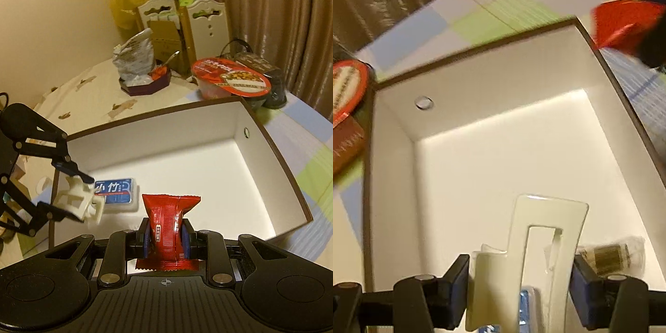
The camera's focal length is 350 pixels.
Which of the spot at (x=630, y=88) and the spot at (x=597, y=238) is at the front, depth-wise? Answer: the spot at (x=597, y=238)
How much distance lies between the white open box @ (x=510, y=84) and the spot at (x=608, y=293), point to point? Report lengths in centimeters. Answer: approx. 33.4 cm
the camera and the white open box @ (x=510, y=84) less than 21 cm apart? Answer: no
The spot at (x=521, y=213) is how far from the camera? Report lengths in centimeters. Answer: approx. 14.0 cm
depth of the spot at (x=550, y=91)
Report lengths in centimeters. Answer: approx. 42.6 cm
Which lies at the greater depth: the spot at (x=608, y=293) or the spot at (x=635, y=18)? Answer: the spot at (x=635, y=18)
What depth would a depth sensor at the camera report for the spot at (x=442, y=198)? Report lengths in centimeters. Answer: approx. 40.6 cm
